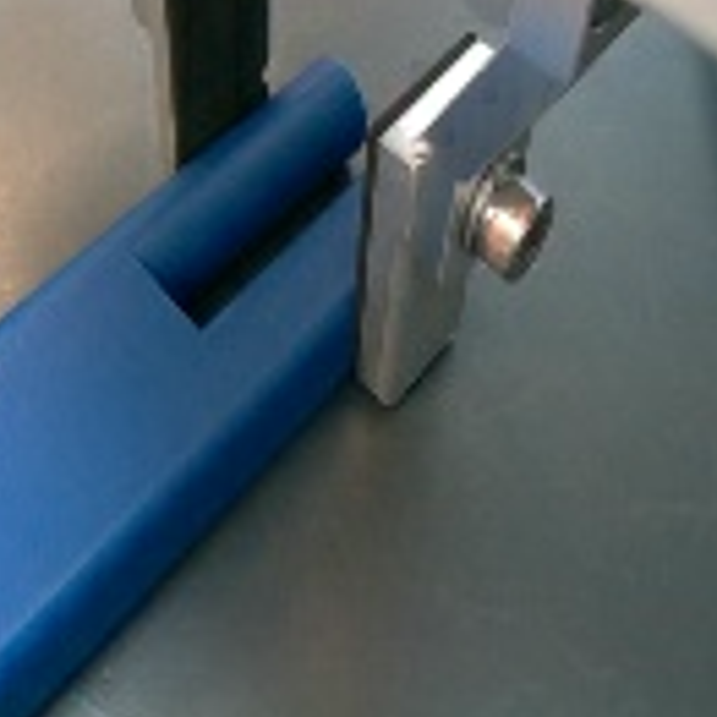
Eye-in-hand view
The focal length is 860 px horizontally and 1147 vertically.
Looking through the camera, the spot at column 643, row 336 is about 15.3 cm away.
In the depth comparison of the spot at column 385, row 194 and the spot at column 303, row 134, the closer one is the spot at column 385, row 194.
Of the spot at column 681, row 62 and the spot at column 637, row 522, nearest the camera position is the spot at column 637, row 522.
The direct distance between the spot at column 385, row 194 and the spot at column 643, row 336 works out to 5.9 cm.
